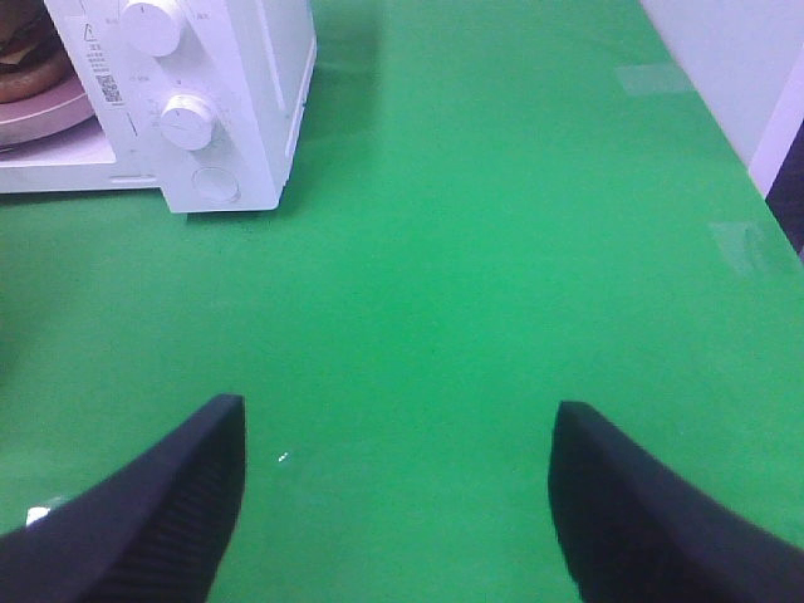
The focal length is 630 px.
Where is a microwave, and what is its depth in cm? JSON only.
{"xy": [180, 99], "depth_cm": 44.2}
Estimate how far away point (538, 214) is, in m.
0.520
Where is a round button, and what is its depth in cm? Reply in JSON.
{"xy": [152, 24], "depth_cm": 39.2}
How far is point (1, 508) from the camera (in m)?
0.376
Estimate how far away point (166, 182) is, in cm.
50.0
